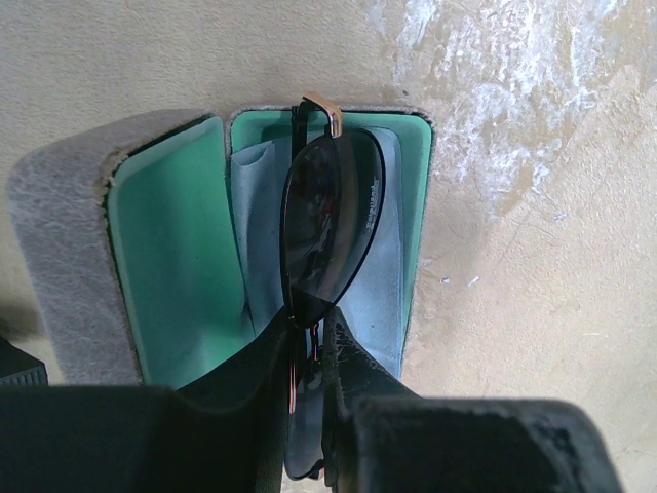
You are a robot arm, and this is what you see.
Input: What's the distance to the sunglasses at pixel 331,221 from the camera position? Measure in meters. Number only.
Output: 0.124
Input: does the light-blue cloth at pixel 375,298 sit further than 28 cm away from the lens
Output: No.
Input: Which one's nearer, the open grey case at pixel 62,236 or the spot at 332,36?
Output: open grey case at pixel 62,236
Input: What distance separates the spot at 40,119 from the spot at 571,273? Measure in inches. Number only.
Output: 8.5
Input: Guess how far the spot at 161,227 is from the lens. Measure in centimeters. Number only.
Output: 7.9
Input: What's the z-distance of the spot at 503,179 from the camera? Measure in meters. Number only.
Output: 0.156
